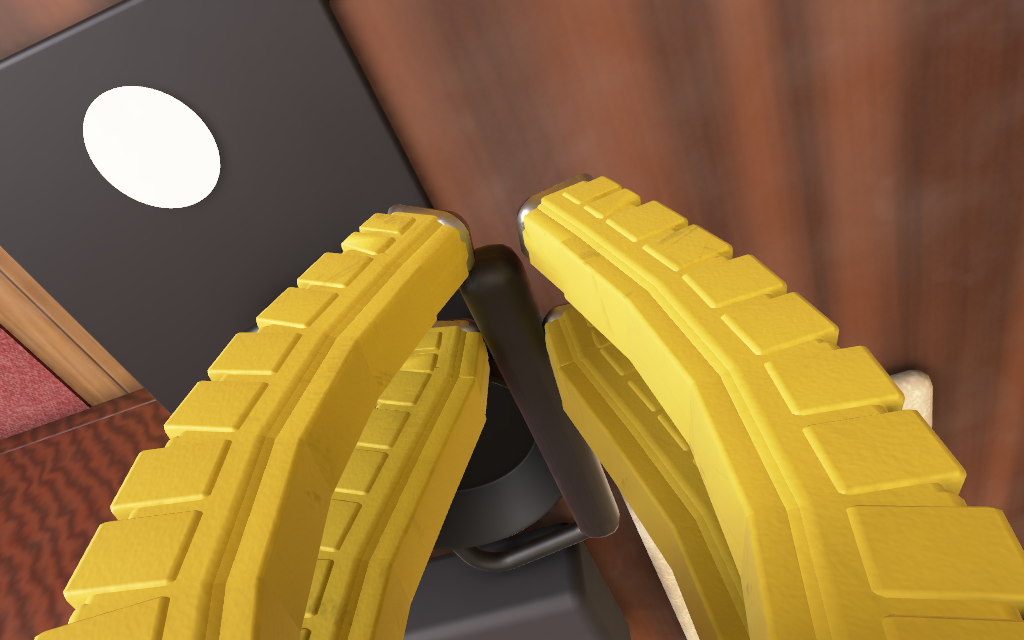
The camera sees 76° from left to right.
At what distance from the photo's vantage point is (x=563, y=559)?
0.33m

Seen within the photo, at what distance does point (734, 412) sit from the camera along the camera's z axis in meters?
0.08

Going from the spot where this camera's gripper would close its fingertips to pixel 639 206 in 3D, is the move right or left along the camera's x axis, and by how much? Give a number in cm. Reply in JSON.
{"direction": "right", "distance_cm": 2.5}

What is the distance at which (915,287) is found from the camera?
0.27 metres

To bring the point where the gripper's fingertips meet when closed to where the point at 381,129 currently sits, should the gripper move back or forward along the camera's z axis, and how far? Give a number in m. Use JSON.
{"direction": "forward", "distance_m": 0.070}

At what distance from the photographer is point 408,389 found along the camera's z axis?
0.14m

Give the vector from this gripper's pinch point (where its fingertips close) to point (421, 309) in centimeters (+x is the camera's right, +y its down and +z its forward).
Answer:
(-1.5, 0.5, -2.6)

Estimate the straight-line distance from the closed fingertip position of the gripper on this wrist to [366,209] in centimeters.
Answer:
10.5

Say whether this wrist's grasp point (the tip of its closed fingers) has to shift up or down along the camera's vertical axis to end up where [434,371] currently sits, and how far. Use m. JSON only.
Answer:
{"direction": "down", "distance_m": 0.018}

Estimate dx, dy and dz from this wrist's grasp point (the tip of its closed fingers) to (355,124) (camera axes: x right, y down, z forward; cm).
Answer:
(-5.0, -5.7, 6.8)

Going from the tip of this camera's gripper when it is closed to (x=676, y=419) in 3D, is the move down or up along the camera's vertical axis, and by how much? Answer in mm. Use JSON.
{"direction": "down", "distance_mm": 21}

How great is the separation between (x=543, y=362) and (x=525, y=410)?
0.063 feet

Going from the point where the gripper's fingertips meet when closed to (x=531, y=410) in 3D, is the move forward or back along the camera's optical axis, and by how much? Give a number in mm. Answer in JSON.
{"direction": "forward", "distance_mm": 24}

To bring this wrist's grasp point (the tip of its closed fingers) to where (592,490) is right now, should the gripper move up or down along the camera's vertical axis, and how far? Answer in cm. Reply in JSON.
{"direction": "down", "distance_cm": 5.9}

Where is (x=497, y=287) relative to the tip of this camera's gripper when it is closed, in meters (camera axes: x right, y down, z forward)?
(-0.002, 0.000, -0.008)

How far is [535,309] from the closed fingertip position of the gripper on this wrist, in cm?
0.9

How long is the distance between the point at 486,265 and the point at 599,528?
0.12 meters

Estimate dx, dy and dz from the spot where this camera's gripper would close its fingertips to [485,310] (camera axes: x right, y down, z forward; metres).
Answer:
(-0.004, 0.005, -0.003)

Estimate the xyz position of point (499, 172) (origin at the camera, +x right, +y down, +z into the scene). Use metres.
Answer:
(-0.004, -0.052, 0.233)
